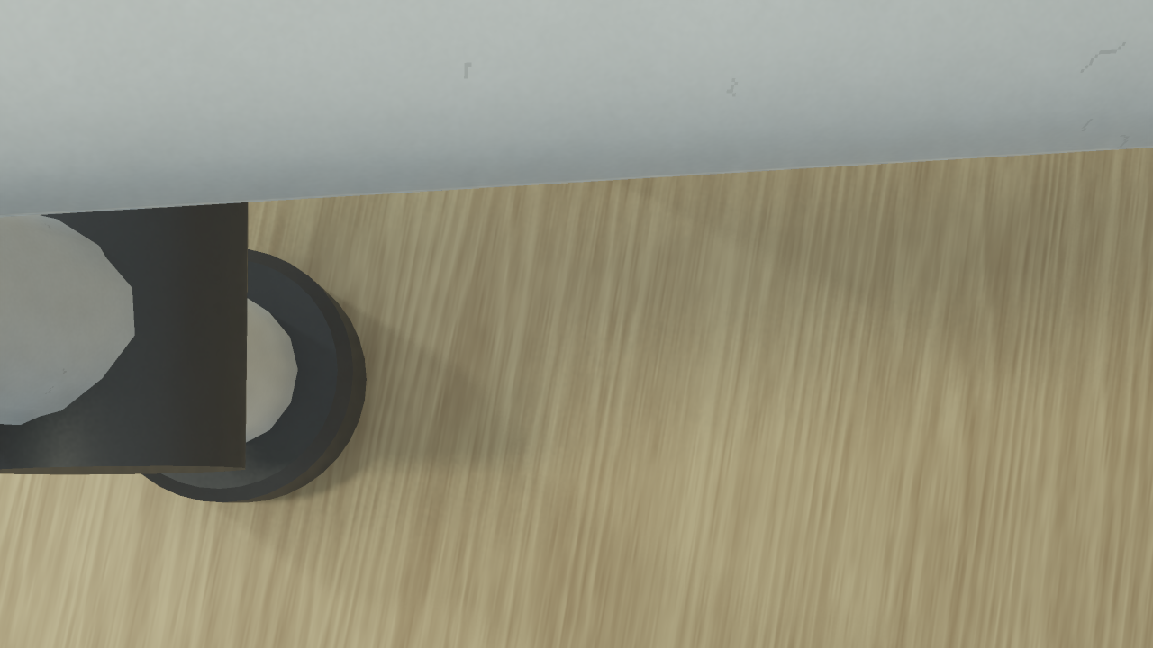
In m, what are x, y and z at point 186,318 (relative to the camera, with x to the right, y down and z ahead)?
(-0.085, -0.001, 0.305)

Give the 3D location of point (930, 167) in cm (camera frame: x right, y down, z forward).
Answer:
(11.7, -5.1, 46.3)

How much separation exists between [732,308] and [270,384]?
0.153 meters

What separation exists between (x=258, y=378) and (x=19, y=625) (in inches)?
5.56

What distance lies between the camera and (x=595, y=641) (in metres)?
0.443

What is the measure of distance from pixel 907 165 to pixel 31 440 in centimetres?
29.0

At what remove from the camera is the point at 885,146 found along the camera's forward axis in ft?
0.548

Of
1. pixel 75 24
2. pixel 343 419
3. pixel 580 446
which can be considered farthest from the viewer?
pixel 580 446

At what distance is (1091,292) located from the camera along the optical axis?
1.500ft

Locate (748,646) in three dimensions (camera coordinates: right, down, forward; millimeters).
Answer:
(54, 102, 443)

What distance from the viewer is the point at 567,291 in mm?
457

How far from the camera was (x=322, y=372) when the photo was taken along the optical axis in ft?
1.374

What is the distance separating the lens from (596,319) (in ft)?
1.496

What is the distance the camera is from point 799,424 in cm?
45.2

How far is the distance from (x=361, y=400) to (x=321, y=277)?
45mm

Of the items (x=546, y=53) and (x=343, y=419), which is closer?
(x=546, y=53)

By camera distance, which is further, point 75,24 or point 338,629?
point 338,629

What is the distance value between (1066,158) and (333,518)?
0.266m

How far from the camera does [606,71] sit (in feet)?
0.488

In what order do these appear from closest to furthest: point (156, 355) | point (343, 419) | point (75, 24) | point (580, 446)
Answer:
point (75, 24) < point (156, 355) < point (343, 419) < point (580, 446)

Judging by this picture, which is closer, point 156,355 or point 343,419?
point 156,355

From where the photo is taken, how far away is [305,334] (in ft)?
1.378
